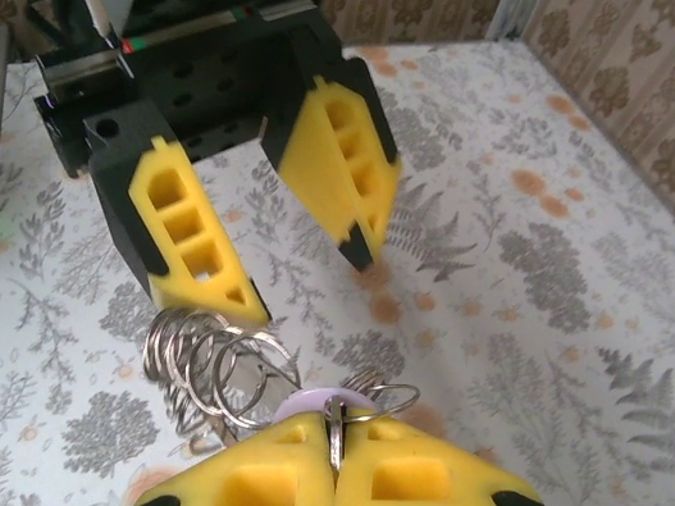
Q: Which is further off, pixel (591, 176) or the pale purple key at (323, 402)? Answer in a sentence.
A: Between pixel (591, 176) and the pale purple key at (323, 402), the more distant from the lens is pixel (591, 176).
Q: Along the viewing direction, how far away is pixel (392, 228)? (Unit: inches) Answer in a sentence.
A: In camera coordinates, pixel (392, 228) has a depth of 19.8in.
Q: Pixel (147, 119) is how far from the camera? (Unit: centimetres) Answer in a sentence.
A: In camera coordinates, pixel (147, 119) has a depth of 14.4cm.
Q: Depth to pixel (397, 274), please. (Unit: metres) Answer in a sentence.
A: Looking through the camera, pixel (397, 274) is about 0.471m away.
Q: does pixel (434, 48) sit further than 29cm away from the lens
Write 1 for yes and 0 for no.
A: 1
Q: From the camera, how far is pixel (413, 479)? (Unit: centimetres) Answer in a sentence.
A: The range from the camera to pixel (413, 479) is 7.3cm.
